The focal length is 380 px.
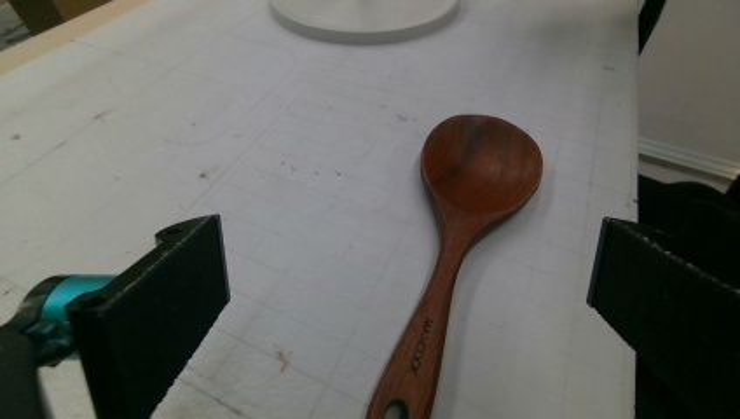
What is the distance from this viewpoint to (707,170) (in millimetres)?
1003

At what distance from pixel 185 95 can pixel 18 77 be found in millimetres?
156

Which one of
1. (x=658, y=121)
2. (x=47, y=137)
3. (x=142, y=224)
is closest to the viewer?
(x=142, y=224)

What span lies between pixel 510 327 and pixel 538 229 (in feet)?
0.217

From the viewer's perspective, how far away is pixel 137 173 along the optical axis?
25.1cm

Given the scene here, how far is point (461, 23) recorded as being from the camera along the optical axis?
0.387 m

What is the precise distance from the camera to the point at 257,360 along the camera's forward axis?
17.3cm

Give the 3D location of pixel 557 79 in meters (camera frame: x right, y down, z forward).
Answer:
(0.159, -0.111, 0.321)

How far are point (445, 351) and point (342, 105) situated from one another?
201mm

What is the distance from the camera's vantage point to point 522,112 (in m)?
0.291

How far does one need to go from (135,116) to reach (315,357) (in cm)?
24.2

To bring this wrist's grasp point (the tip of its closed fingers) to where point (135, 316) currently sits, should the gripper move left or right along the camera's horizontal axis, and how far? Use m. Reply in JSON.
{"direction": "left", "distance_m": 0.049}

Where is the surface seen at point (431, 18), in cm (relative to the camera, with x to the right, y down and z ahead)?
(6.0, -18.6, 36.8)

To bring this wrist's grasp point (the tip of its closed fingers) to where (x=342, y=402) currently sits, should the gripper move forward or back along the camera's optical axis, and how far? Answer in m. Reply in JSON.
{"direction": "forward", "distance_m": 0.048}

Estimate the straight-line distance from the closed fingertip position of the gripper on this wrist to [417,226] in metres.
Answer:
0.110

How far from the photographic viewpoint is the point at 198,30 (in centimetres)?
38.2

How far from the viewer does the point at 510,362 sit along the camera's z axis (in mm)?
171

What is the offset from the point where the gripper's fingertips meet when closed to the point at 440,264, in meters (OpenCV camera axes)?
(0.026, 0.020, 0.076)

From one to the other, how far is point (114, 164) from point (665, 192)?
47.4cm

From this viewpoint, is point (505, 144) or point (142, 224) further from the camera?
point (505, 144)

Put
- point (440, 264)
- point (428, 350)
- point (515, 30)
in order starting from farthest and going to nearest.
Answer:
point (515, 30), point (440, 264), point (428, 350)

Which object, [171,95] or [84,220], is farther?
[171,95]

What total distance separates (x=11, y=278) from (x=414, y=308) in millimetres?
214

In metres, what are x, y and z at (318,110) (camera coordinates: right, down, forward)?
(-0.040, -0.077, 0.294)

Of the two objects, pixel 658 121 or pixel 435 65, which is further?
pixel 658 121

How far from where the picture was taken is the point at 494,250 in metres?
0.211

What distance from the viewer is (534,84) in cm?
31.6
